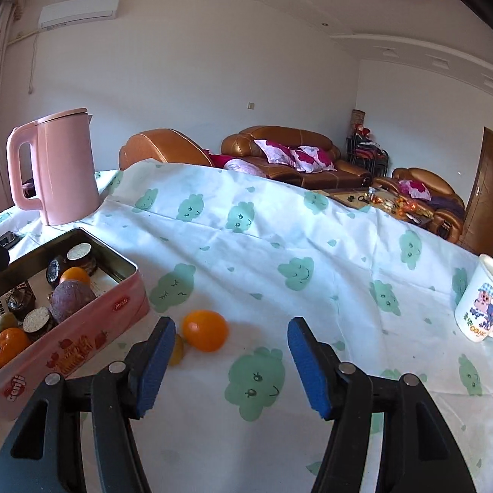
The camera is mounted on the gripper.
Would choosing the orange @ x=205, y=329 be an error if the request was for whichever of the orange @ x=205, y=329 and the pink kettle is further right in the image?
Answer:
no
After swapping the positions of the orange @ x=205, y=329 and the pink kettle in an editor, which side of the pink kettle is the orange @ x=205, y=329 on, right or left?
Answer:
left
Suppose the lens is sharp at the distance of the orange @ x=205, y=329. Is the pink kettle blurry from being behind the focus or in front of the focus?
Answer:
behind the focus
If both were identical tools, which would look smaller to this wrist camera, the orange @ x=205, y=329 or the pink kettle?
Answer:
the pink kettle
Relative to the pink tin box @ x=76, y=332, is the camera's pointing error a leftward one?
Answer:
no
